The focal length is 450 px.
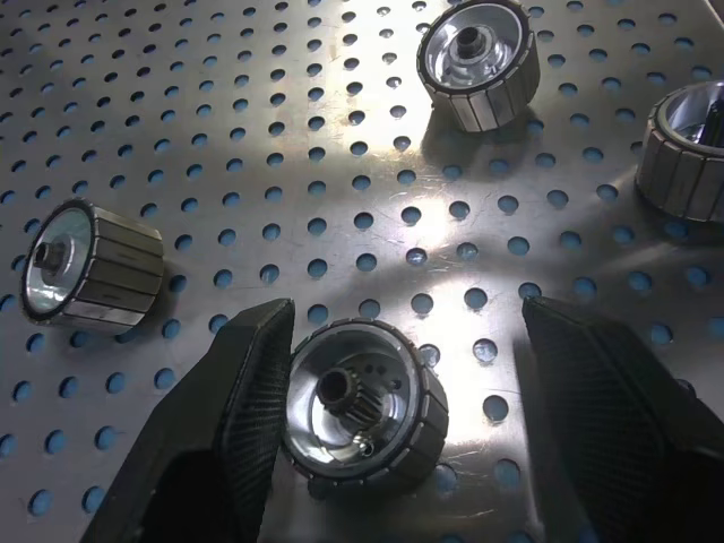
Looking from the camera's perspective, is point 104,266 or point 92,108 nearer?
point 104,266

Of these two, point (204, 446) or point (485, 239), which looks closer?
point (204, 446)

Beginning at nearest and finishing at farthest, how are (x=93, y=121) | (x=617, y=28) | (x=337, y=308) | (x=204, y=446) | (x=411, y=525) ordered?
(x=204, y=446), (x=411, y=525), (x=337, y=308), (x=617, y=28), (x=93, y=121)

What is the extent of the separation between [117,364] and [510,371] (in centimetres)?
11.2

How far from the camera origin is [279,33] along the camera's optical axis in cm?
19.0

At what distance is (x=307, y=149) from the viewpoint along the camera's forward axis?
15.8 cm

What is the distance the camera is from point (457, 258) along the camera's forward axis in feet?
0.425

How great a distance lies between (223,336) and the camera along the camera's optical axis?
84mm

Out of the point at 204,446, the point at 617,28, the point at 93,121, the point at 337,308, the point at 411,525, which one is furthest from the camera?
the point at 93,121

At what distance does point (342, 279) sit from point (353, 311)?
0.011 meters

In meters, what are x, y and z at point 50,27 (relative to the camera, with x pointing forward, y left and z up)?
(0.222, 0.158, 0.125)

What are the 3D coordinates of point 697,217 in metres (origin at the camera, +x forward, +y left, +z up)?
(0.119, -0.091, 0.015)

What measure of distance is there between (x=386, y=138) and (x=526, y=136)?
0.152 ft

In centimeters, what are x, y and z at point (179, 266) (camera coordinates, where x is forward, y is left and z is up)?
(14.3, 5.9, 0.3)

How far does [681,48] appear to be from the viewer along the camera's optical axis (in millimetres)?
152

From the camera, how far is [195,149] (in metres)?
0.166

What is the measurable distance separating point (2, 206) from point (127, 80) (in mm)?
72

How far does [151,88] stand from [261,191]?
83 mm

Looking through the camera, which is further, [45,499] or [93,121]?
[93,121]

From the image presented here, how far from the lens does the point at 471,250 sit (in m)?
0.130

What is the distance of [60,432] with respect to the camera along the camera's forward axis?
0.409 ft

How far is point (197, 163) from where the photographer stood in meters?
0.163

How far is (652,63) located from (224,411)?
0.171m
